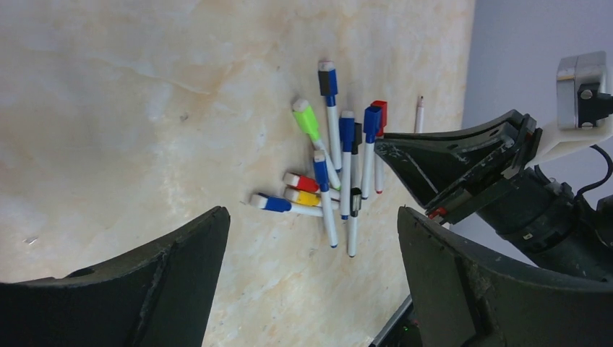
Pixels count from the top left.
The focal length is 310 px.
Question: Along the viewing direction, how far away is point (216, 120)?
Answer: 21.7 centimeters.

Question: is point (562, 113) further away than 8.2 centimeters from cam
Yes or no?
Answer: Yes.

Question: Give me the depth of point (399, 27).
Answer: 36.7 centimeters.

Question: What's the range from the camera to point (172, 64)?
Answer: 18.6 centimeters.

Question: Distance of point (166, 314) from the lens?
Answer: 8.5 centimeters.

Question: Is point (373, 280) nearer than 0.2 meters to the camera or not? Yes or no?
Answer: No.

